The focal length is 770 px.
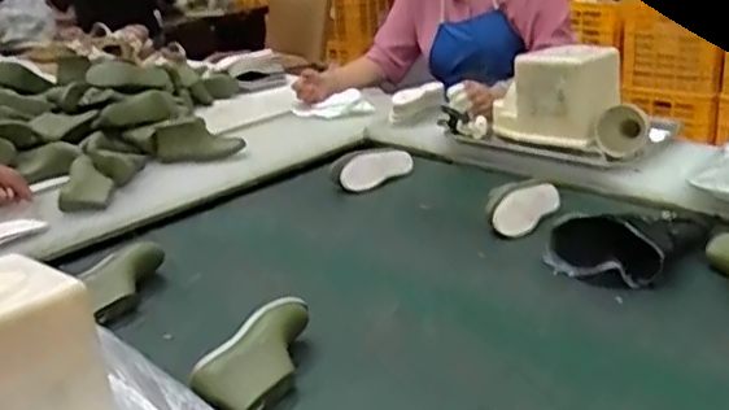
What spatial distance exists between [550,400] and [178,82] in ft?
4.418

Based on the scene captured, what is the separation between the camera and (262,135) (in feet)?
5.121

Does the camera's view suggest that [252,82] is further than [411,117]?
Yes

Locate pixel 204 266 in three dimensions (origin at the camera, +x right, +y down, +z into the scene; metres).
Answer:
(-0.236, 0.091, 1.130)

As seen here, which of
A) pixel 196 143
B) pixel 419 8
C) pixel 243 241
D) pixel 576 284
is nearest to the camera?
pixel 576 284

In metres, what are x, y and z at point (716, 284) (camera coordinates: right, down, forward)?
(0.473, 0.107, 1.029)

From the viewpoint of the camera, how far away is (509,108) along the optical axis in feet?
5.027

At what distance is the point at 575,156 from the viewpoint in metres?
1.432

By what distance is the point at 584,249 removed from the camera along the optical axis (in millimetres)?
1053

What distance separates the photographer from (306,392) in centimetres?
84.7

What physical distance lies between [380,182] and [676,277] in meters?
0.611

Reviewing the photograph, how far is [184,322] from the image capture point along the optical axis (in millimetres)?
1028

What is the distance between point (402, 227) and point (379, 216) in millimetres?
70

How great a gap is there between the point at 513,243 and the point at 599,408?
1.426ft

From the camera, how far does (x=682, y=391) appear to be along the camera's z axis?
809mm

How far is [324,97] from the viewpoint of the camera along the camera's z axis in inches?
71.70

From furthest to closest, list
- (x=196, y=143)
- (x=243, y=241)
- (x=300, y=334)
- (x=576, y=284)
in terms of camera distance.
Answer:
1. (x=196, y=143)
2. (x=243, y=241)
3. (x=576, y=284)
4. (x=300, y=334)

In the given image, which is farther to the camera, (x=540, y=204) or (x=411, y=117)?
(x=411, y=117)

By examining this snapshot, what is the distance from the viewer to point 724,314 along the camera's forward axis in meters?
0.959

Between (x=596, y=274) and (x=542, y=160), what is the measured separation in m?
0.474

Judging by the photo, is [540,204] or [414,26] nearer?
[540,204]

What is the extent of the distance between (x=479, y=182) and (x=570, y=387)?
0.731 meters

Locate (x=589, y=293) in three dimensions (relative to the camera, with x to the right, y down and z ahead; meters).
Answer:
(0.297, 0.117, 1.013)
